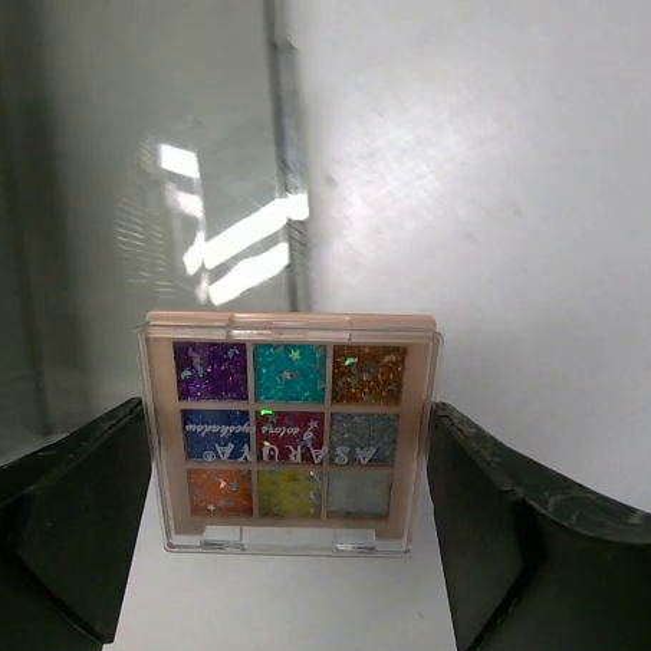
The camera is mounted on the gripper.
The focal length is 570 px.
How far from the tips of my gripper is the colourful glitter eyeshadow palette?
About 9 mm

